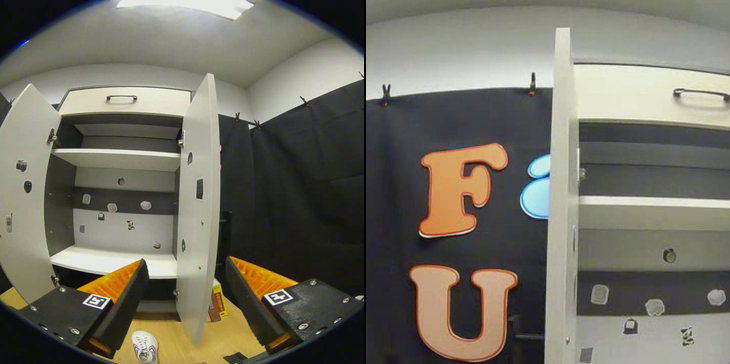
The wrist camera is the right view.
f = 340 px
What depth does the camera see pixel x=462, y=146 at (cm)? 109.2 cm
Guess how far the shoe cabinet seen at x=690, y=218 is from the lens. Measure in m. 0.599 m
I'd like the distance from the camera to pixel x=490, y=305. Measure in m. 0.911 m
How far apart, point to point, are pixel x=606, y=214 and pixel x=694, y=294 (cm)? 30.5 cm
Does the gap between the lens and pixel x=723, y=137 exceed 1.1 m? No
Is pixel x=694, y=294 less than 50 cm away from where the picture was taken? No
